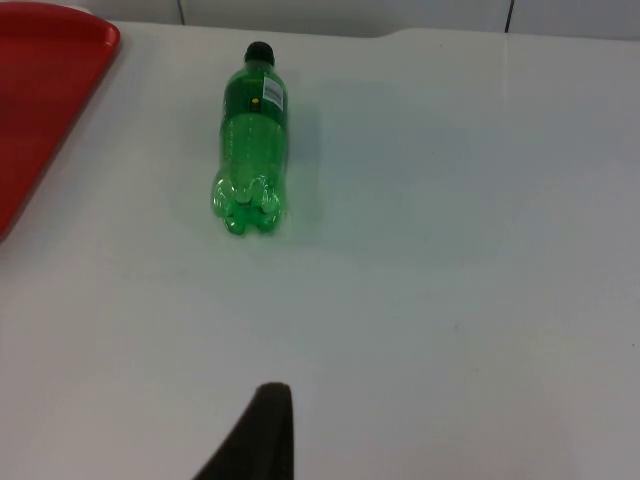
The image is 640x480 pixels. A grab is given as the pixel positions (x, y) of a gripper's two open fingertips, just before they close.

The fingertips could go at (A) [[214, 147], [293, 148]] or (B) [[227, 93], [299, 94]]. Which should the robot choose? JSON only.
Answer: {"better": "A", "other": "off_balance"}

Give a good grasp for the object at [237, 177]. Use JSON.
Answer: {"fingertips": [[210, 146], [298, 145]]}

